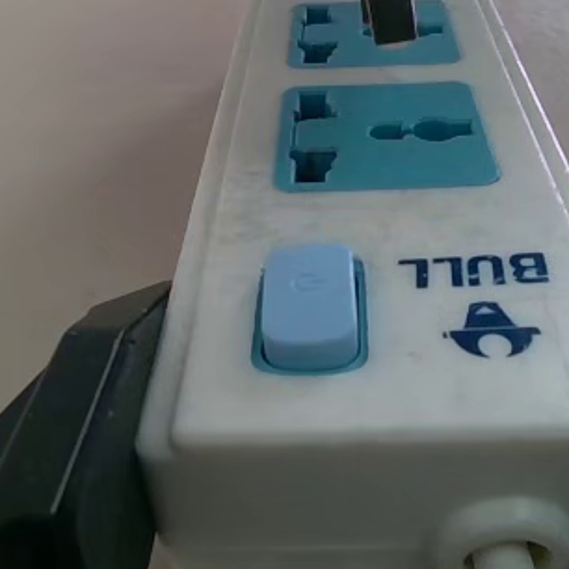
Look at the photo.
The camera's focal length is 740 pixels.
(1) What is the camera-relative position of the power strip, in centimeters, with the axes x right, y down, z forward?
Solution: 0.9, 1.4, 7.8
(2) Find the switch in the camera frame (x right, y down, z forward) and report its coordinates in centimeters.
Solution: -0.2, 0.4, 8.4
